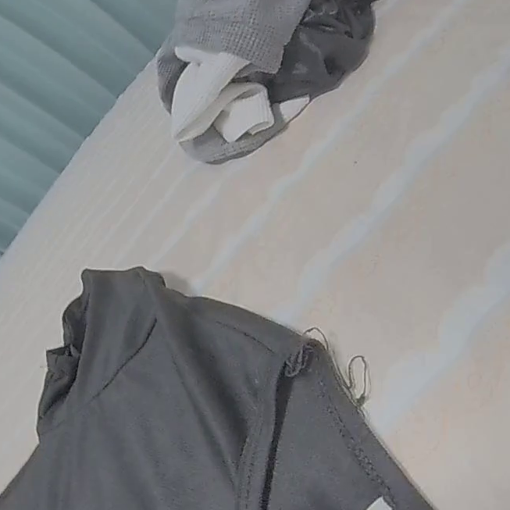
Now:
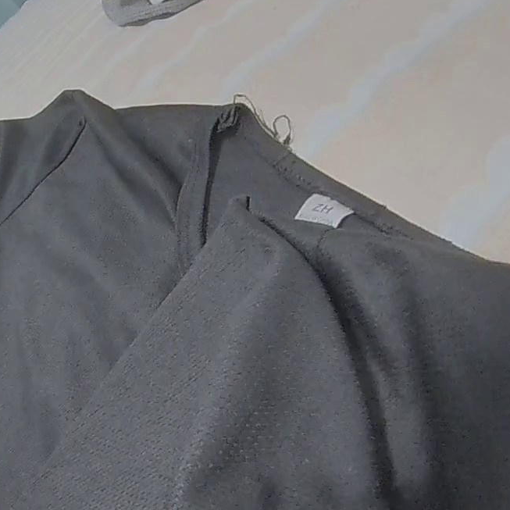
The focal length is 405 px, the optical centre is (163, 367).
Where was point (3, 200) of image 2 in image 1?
[91, 372]
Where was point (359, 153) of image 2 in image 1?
[441, 441]
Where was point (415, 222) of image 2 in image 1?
out of view
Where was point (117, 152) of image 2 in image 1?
[185, 373]
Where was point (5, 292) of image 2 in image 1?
[88, 489]
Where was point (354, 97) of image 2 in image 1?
[446, 340]
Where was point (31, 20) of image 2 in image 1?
[123, 123]
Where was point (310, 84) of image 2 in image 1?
[395, 307]
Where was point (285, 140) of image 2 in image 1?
[360, 398]
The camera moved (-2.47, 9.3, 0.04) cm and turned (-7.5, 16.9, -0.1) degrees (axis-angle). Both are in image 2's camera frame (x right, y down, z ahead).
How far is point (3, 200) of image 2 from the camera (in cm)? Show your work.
Same point in image 1: (91, 372)
Lens distortion: too large to triangulate
Estimated depth: about 28.8 cm
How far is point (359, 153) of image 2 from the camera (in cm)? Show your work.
Same point in image 1: (441, 441)
Lens distortion: too large to triangulate
Estimated depth: about 14.1 cm
